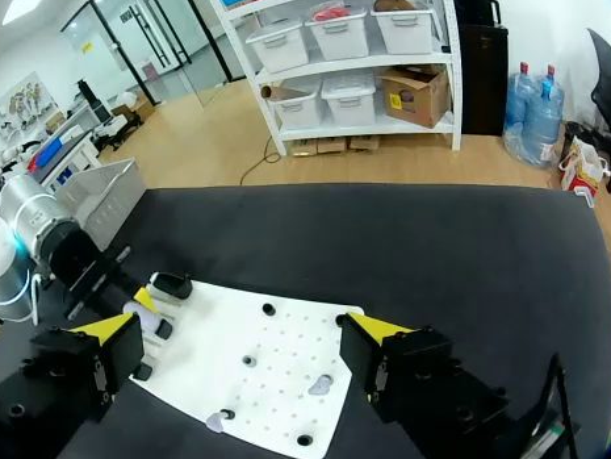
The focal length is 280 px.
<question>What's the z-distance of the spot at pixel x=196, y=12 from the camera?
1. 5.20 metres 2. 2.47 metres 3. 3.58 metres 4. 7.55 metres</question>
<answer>2</answer>
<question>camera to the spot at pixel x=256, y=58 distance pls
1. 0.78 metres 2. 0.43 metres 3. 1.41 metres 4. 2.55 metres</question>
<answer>3</answer>
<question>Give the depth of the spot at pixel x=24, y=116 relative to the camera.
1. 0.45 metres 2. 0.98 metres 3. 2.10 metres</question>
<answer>3</answer>
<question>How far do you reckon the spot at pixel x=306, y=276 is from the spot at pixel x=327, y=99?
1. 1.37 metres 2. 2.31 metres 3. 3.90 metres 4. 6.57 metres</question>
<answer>1</answer>
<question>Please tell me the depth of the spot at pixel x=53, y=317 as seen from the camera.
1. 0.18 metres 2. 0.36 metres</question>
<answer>2</answer>
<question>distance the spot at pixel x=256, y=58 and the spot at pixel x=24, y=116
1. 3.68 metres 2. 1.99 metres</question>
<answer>1</answer>
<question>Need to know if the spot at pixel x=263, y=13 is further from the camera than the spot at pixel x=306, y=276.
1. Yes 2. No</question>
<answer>1</answer>
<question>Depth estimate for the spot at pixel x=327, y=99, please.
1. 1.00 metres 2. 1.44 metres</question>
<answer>2</answer>
